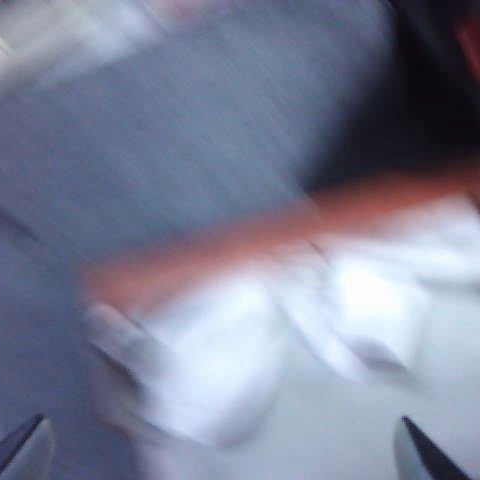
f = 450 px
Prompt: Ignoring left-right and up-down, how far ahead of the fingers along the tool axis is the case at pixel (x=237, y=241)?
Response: 87 mm

